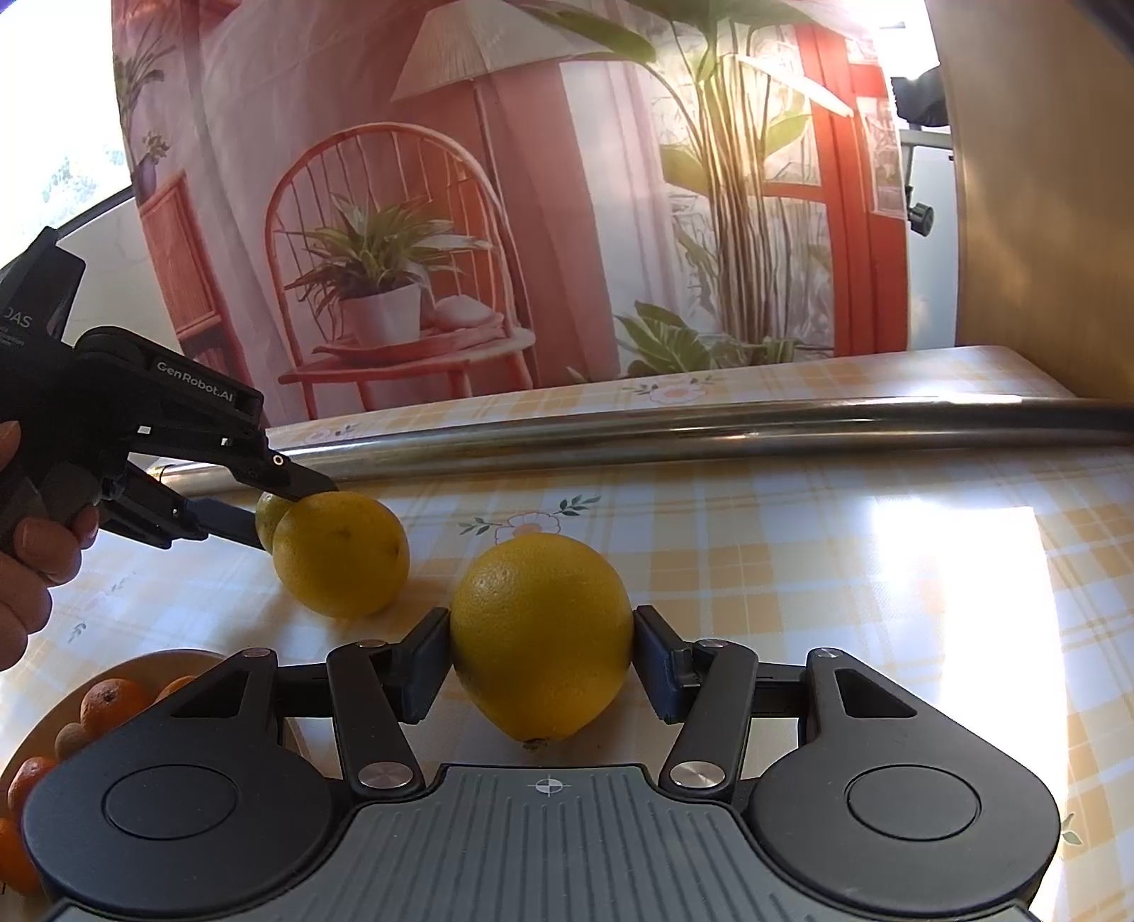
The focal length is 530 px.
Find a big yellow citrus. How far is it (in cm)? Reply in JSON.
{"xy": [541, 635], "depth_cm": 11.7}
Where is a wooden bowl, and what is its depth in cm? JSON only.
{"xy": [152, 664], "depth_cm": 17.2}
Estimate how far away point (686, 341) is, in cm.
63.5
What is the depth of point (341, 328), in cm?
75.5
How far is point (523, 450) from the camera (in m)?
0.28
